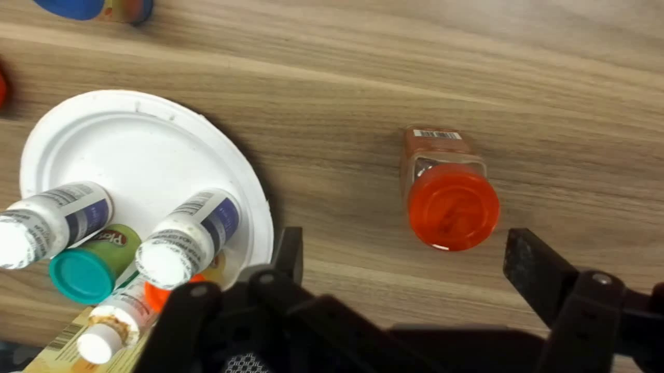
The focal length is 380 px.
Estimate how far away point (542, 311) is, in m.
0.133
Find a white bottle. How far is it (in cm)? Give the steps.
Position in the image: (52, 219)
Edge pixels: (40, 193), (62, 250)
Apparent size = sqrt((62 - 40)^2 + (250 - 193)^2) = 61 px
True size ≈ 4.5 cm
Distance = focal length * true size / apparent size = 380 * 4.5 / 61 = 28.0 cm
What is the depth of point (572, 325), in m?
0.088
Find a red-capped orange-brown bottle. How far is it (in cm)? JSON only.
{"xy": [450, 198], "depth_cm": 18.6}
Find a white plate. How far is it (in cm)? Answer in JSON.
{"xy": [118, 139], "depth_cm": 30.9}
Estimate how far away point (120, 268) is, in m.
0.317
